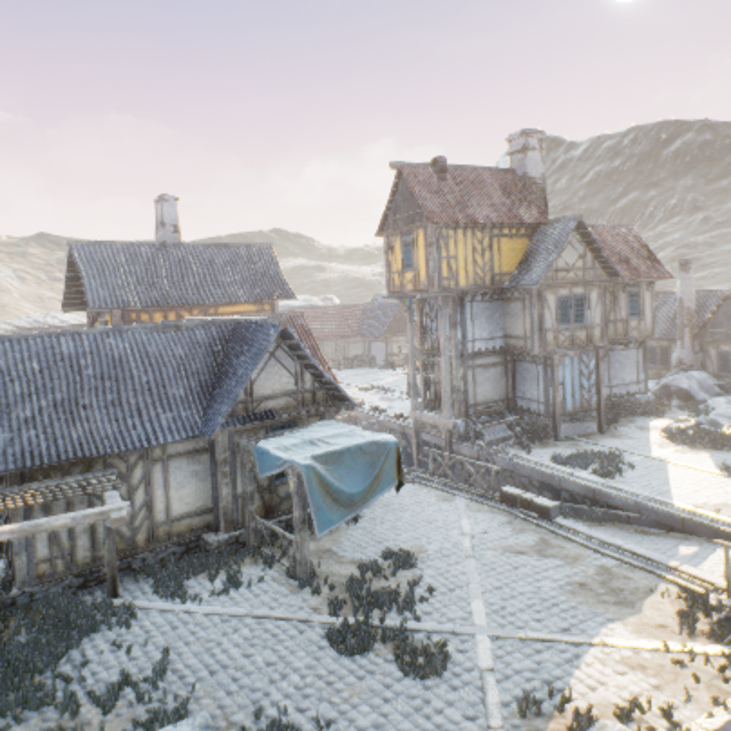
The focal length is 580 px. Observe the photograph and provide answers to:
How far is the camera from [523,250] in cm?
2739

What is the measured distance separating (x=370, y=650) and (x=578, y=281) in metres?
19.9

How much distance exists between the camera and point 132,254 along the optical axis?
2618cm

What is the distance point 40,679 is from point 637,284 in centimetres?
2889

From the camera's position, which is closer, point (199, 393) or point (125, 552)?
point (125, 552)

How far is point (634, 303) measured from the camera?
2959 centimetres

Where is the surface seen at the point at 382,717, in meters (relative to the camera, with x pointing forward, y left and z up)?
(10.19, -0.26, -5.79)

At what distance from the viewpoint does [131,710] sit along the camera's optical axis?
34.7 ft

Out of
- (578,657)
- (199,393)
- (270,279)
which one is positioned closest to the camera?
(578,657)

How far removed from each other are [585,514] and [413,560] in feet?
25.9

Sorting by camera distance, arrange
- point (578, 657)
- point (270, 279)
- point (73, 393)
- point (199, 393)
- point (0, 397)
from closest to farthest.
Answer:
1. point (578, 657)
2. point (0, 397)
3. point (73, 393)
4. point (199, 393)
5. point (270, 279)

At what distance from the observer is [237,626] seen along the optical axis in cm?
1299

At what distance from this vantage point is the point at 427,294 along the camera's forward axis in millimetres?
25898

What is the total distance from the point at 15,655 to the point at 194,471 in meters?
5.92

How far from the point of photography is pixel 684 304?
119ft

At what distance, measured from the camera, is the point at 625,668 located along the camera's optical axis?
1121 centimetres

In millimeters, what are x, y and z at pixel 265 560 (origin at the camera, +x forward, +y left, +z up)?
(15772, 2687, -5080)

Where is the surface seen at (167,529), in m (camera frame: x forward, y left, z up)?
(16.30, 5.50, -4.46)

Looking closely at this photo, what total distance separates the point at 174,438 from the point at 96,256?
1361cm

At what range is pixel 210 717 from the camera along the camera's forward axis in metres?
10.3

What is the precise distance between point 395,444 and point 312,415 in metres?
3.64

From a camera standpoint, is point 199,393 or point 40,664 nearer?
point 40,664

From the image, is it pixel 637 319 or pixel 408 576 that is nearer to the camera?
pixel 408 576
